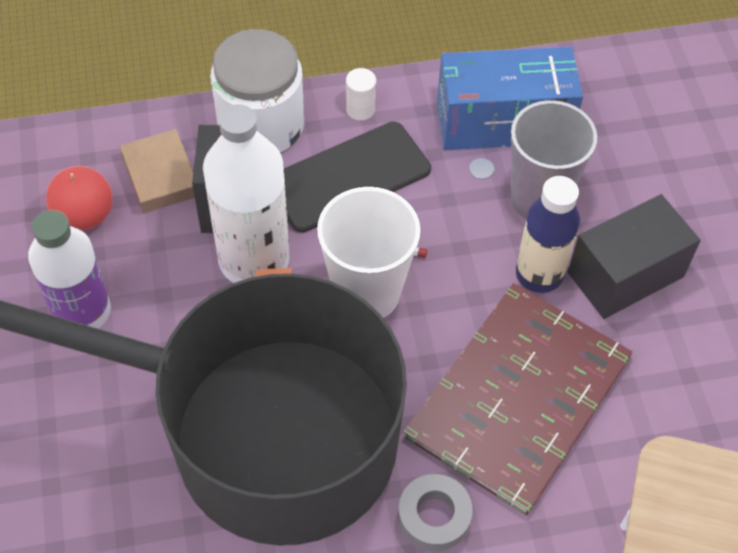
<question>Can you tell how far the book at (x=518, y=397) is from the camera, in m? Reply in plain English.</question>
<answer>It's roughly 1.09 m from the lens.</answer>
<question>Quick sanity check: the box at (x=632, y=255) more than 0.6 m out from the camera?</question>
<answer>yes</answer>
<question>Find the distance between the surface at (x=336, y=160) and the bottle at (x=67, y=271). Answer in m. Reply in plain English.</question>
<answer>Close to 0.31 m.</answer>
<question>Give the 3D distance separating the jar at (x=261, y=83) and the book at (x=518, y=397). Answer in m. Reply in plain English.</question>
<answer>Best guess: 0.38 m.</answer>
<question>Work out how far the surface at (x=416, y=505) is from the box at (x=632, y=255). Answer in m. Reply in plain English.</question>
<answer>roughly 0.30 m</answer>
